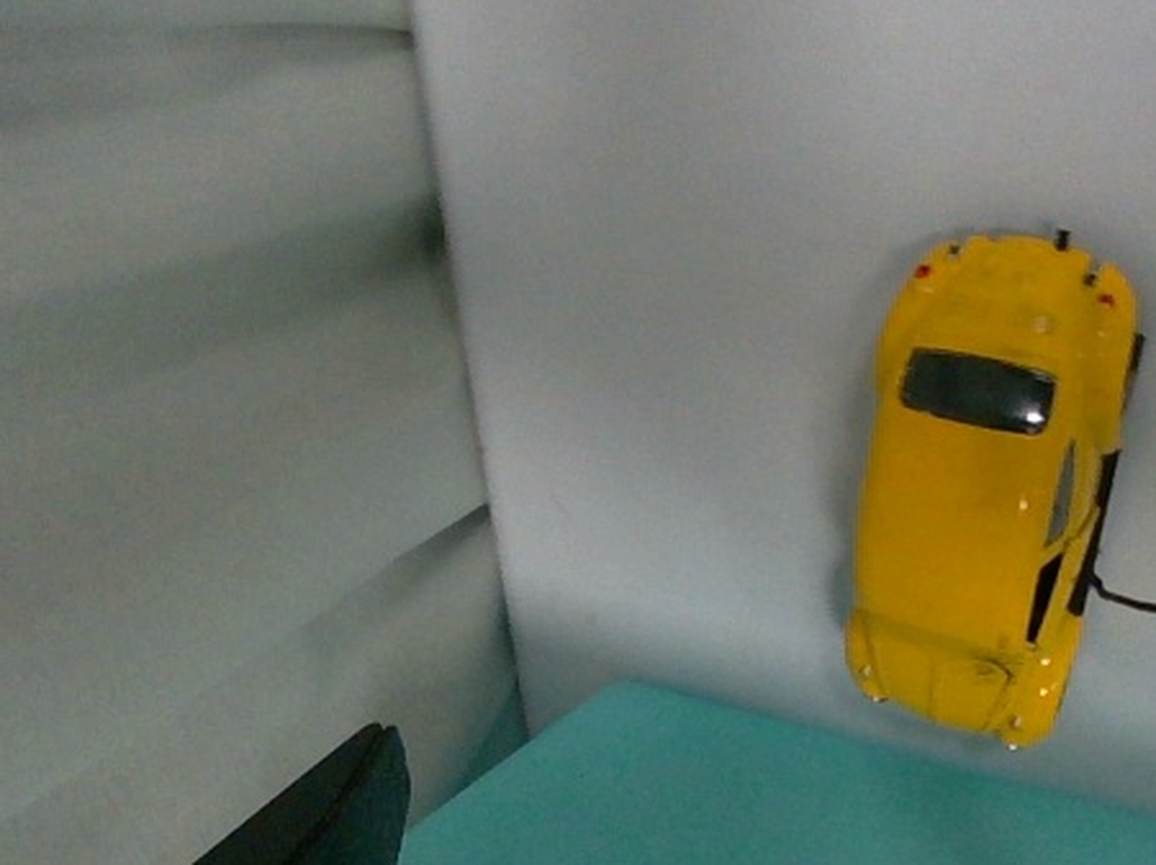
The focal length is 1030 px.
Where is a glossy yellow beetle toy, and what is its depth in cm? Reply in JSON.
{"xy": [1010, 345], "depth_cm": 17.8}
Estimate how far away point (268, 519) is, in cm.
22.8
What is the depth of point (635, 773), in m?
0.25
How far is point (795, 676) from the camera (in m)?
0.27
